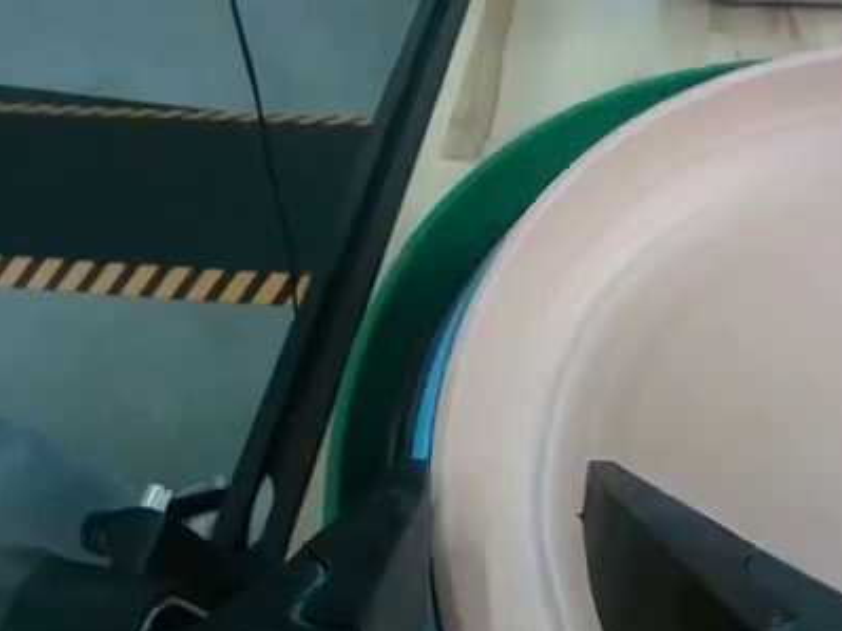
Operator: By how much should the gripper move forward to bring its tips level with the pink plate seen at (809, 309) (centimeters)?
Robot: The pink plate: 4.4 centimeters.
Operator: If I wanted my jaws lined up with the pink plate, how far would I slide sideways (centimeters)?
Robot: 6.2 centimeters right, approximately.
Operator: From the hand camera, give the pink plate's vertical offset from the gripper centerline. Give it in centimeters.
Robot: 1.8 centimeters up relative to the gripper axis.
